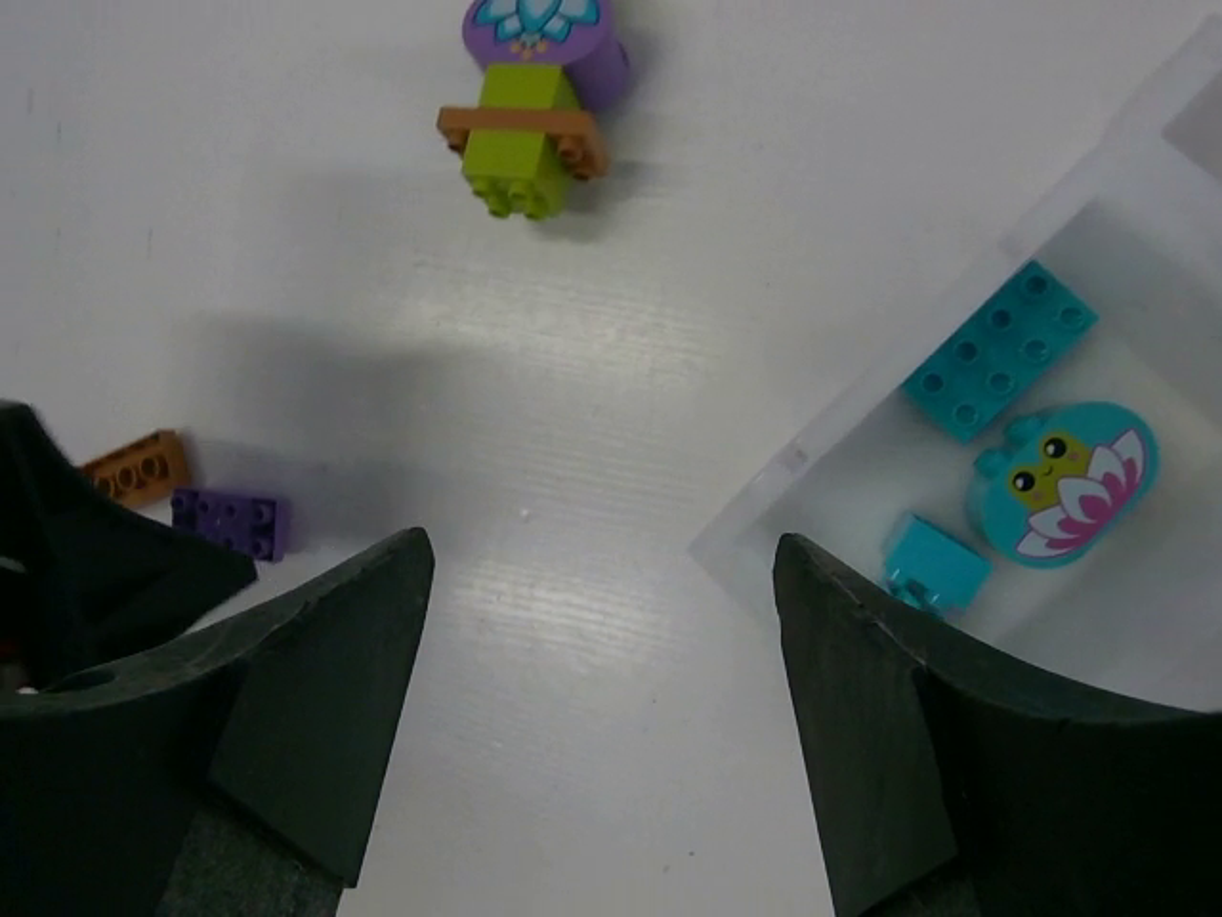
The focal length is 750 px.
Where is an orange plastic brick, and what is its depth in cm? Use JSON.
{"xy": [142, 472], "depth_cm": 38.4}
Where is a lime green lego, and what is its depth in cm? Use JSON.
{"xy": [510, 85], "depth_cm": 28.9}
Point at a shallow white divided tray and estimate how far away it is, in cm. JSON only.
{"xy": [1127, 619], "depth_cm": 27.4}
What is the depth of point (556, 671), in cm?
33.6
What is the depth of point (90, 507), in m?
0.24
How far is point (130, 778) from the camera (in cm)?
6.2
